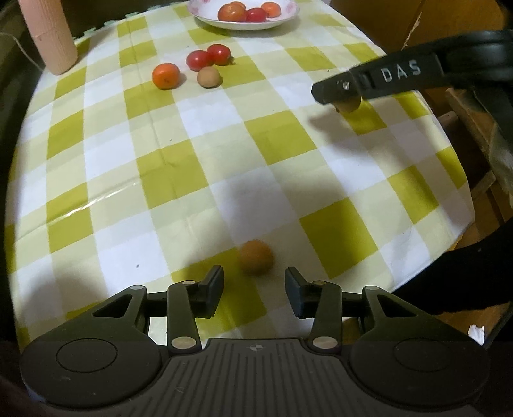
From the image, the width of the small olive-brown round fruit at (255,254) is estimated at 2.6 cm.
Along the camera's viewing axis, the small olive-brown round fruit at (255,254) is 17.7 cm out.
